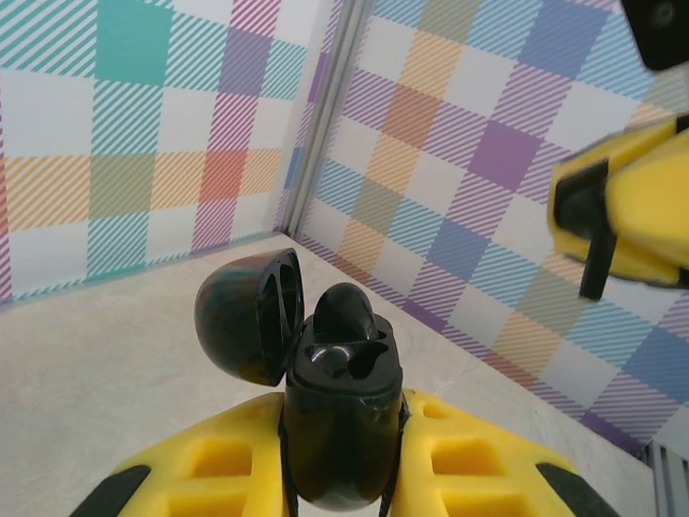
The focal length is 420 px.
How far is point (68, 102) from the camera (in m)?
0.455
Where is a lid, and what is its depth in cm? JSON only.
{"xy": [250, 304], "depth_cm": 6.6}
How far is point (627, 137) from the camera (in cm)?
15.0
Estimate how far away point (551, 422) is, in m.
0.605
